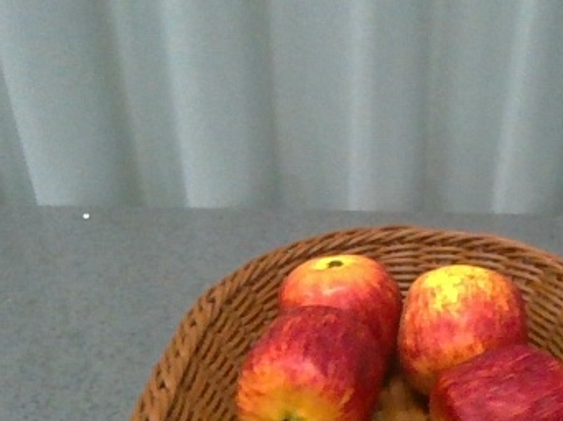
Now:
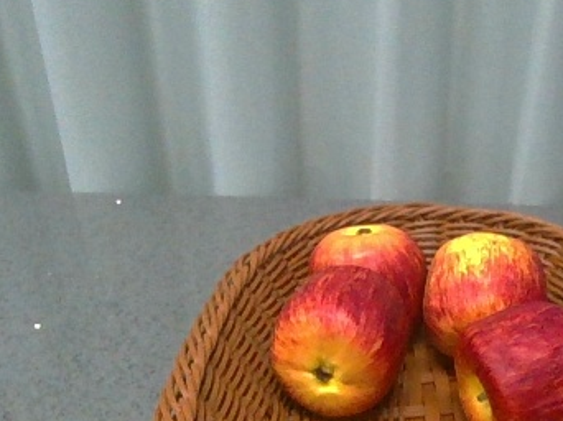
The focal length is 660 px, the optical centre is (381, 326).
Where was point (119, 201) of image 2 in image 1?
[87, 215]
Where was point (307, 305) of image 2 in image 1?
[271, 354]
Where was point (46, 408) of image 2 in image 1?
out of view
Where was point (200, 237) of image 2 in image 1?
[170, 255]
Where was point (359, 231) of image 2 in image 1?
[330, 263]
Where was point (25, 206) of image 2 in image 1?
out of view
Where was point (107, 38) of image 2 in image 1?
[69, 45]
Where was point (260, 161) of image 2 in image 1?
[234, 171]
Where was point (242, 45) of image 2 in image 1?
[211, 51]
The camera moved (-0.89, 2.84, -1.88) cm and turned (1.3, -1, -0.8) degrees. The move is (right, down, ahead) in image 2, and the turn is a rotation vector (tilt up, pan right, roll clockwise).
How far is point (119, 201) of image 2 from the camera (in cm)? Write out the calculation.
In image 1: (87, 215)
Lens distortion: small
Without the rotation = (87, 215) rotated by (-1.3, 1, 0.8) degrees = (103, 227)
Parallax in y = 227 − 201 = 26 px
Pixels from centre = 227 − 326 = -99 px
Depth = (focal length × move down − pixels from centre × move ahead) / parallax = (660 × 2.84 − (-99) × (-1.88)) / 26 = (1874.4 − 186.12) / 26 = 1688.28 / 26 = 64.9 cm
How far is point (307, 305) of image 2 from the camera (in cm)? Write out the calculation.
In image 1: (271, 354)
Lens distortion: small
Without the rotation = (271, 354) rotated by (-1.3, 1, 0.8) degrees = (282, 367)
Parallax in y = 367 − 305 = 62 px
Pixels from centre = 367 − 326 = 41 px
Depth = (focal length × move down − pixels from centre × move ahead) / parallax = (660 × 2.84 − 41 × (-1.88)) / 62 = (1874.4 − (-77.08)) / 62 = 1951.48 / 62 = 31.5 cm
